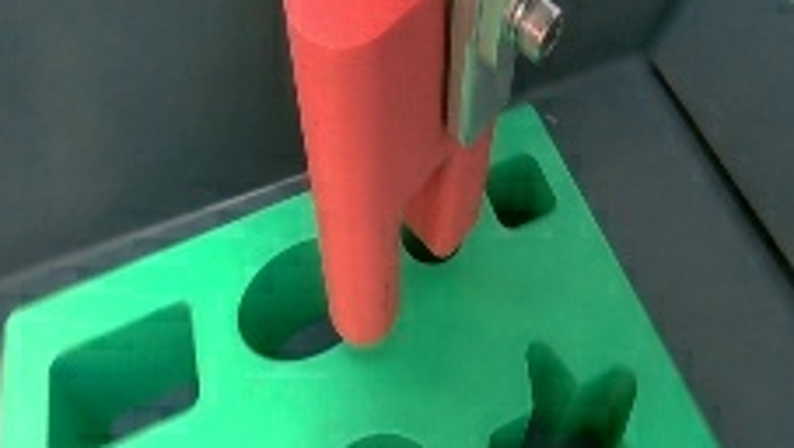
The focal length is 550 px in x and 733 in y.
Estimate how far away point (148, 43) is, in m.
0.249
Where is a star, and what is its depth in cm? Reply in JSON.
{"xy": [571, 435], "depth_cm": 22.5}
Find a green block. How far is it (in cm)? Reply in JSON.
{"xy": [529, 341], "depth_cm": 20.1}
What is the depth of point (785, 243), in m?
0.264
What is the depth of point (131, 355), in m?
0.218
